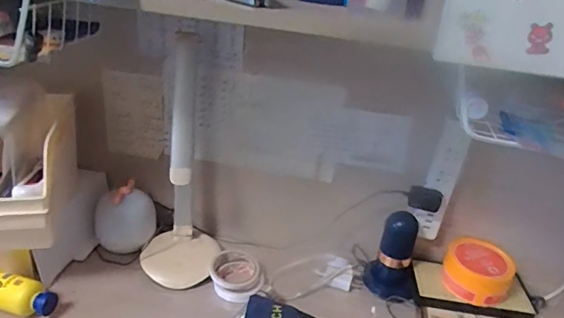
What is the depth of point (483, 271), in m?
0.784
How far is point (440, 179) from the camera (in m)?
0.777
